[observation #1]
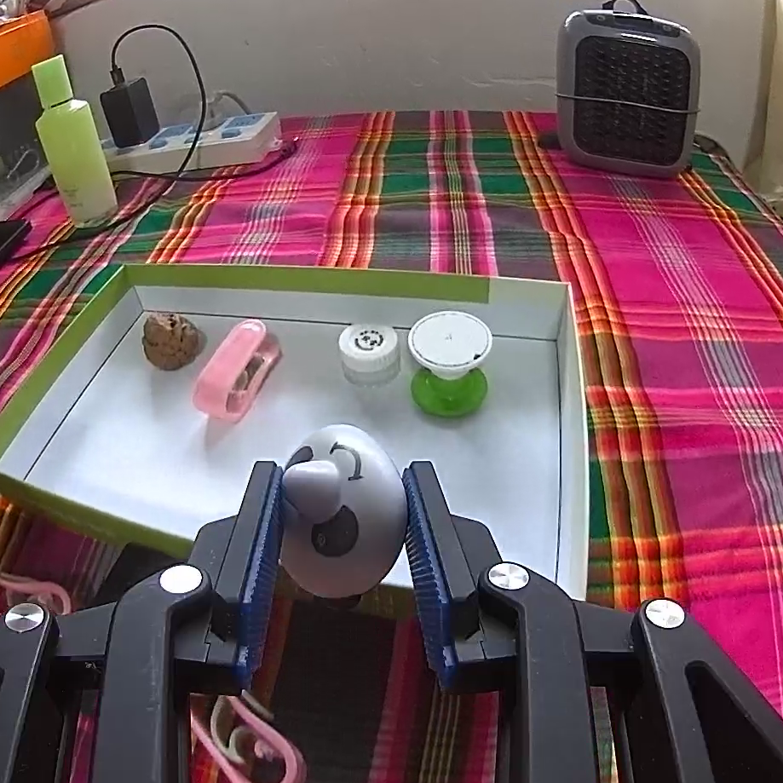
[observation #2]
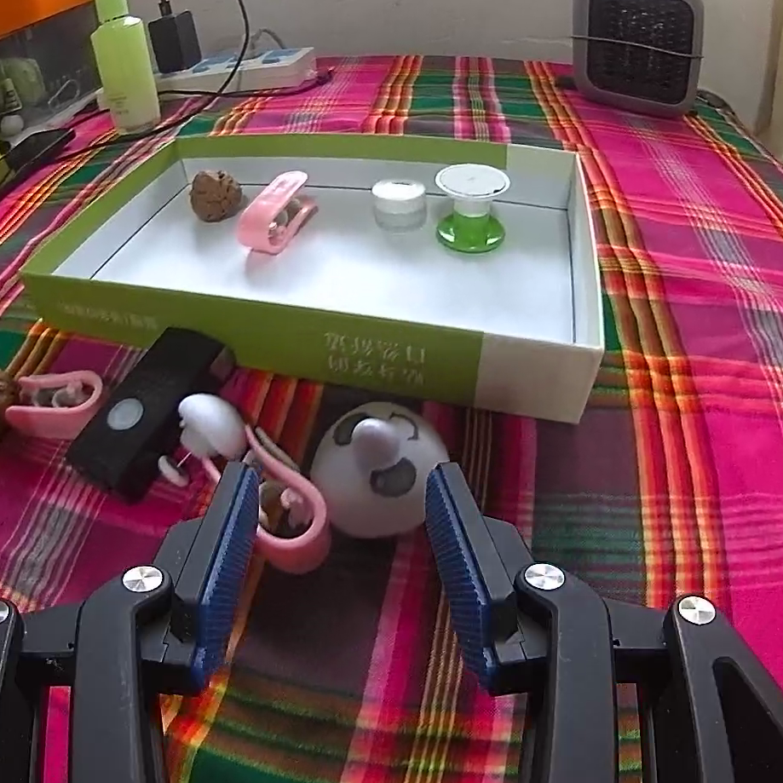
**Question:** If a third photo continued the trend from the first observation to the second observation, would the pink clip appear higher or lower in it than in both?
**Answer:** Higher.

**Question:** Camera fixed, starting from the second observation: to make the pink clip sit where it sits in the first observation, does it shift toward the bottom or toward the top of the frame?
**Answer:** Toward the bottom.

